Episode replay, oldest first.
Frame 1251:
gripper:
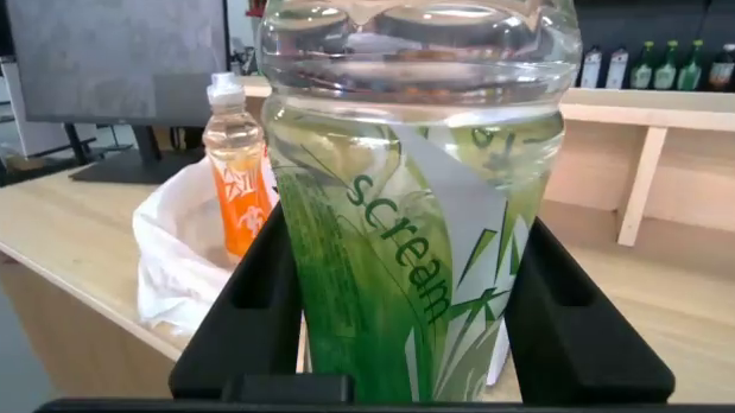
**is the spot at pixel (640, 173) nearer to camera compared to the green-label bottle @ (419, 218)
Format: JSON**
{"estimate": false}

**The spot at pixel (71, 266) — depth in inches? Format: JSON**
{"estimate_in": 20.6}

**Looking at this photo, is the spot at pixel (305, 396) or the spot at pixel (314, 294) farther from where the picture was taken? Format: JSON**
{"estimate": "spot at pixel (314, 294)"}

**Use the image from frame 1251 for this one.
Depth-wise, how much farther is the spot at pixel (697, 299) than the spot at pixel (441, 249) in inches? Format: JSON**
{"estimate_in": 13.3}

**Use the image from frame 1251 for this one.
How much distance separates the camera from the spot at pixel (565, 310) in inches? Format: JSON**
{"estimate_in": 3.1}

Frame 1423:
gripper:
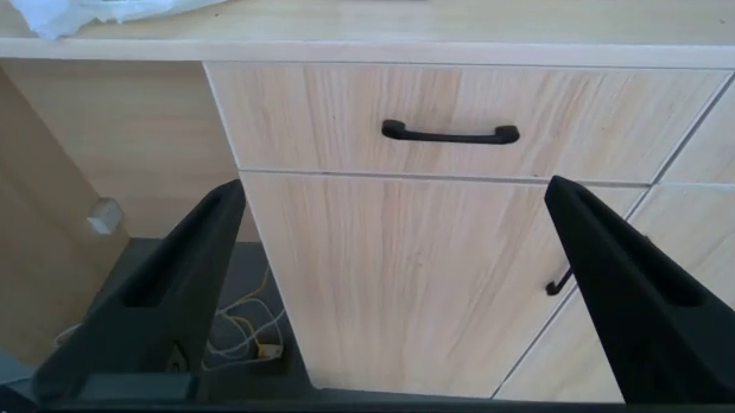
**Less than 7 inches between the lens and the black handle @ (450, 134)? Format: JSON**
{"estimate": false}

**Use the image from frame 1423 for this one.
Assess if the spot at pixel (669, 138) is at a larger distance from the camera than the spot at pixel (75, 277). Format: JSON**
{"estimate": false}

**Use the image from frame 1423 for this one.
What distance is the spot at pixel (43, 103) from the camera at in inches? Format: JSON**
{"estimate_in": 40.9}

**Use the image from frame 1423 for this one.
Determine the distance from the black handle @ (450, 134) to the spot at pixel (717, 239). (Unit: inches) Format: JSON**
{"estimate_in": 18.4}

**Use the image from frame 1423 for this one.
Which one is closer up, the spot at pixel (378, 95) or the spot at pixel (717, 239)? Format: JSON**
{"estimate": "spot at pixel (378, 95)"}

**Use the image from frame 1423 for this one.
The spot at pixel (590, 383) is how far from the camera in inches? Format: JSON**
{"estimate_in": 37.0}

